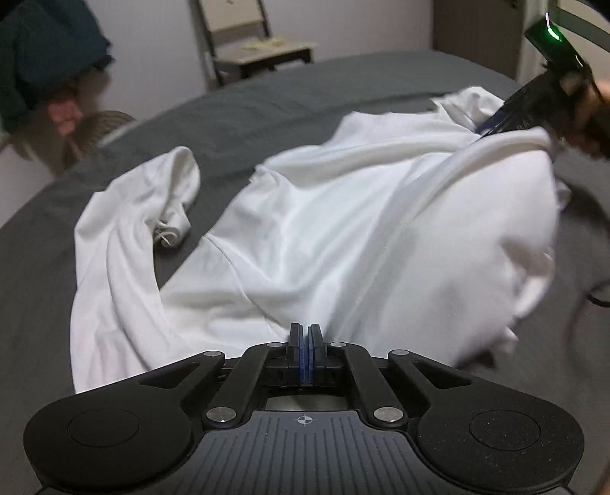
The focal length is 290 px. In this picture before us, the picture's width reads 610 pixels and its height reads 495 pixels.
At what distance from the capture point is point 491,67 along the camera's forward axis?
5.572 ft

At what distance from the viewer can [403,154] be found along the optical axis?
0.233 m

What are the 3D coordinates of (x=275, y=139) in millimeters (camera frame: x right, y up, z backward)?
(-34, 134, -287)

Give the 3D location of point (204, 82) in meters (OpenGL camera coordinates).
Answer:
(-0.616, 1.087, -1.388)

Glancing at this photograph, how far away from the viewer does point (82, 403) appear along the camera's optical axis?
5.3cm

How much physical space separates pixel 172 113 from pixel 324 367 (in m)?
0.474

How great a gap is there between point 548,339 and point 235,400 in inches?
7.80

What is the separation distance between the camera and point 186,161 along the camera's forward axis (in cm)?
26.2

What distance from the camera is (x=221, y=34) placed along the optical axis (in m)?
1.176

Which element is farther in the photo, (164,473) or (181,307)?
(181,307)

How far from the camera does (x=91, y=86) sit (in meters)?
0.987

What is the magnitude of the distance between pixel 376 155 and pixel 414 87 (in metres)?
0.275

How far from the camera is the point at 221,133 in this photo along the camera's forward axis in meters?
0.315

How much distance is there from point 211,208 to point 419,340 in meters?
0.194

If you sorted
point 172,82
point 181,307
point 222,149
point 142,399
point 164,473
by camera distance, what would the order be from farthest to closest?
point 172,82, point 222,149, point 181,307, point 142,399, point 164,473

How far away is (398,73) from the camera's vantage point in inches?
17.36

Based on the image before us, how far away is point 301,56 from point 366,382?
4.856 feet

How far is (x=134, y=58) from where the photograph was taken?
104.3 centimetres

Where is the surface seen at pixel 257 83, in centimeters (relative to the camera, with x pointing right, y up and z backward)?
(-8.9, 32.0, -43.1)

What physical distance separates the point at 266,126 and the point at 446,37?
287.7 cm

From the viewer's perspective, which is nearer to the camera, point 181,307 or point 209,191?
point 181,307

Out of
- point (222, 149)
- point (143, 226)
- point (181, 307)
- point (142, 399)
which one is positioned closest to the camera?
point (142, 399)

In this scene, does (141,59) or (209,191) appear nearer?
(209,191)
